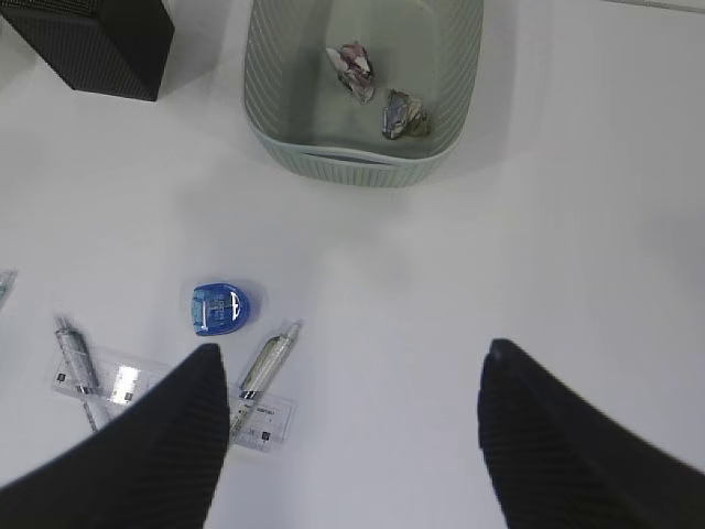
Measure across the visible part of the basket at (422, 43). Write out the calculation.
Real size ≈ 15.6 cm
Opposite edges: (245, 93), (470, 93)
Size in the image = 470 − 245 = 225 px
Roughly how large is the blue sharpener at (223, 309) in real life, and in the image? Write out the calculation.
Real size ≈ 4.1 cm
Opposite edges: (192, 309), (249, 309)
Size in the image = 249 − 192 = 57 px
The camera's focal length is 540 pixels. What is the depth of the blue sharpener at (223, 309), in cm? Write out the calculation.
Depth = focal length × real size ÷ size in the image = 540 × 4.1 ÷ 57 = 38.8 cm
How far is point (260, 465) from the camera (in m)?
0.38
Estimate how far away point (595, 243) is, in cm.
42.3
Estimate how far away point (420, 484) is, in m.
0.38
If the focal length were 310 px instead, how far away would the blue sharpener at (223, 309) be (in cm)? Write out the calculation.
Depth = focal length × real size ÷ size in the image = 310 × 4.1 ÷ 57 = 22.3 cm
